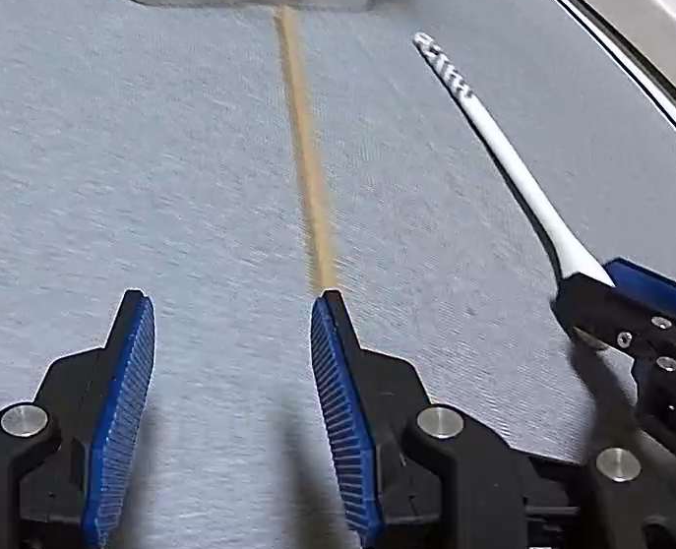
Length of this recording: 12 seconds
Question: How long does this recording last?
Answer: The recording lasts 12 seconds.

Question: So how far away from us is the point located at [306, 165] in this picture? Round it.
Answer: around 0.23 metres

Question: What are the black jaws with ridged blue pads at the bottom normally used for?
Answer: Gripping and picking up objects

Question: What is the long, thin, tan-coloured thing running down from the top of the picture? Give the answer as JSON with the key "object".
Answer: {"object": "a thin stick that looks wooden"}

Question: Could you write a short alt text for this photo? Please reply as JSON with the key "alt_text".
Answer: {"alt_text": "Black grippers with blue pads over a pale grey cloth surface, with a thin tan stick in the middle and a slim white utensil on the right"}

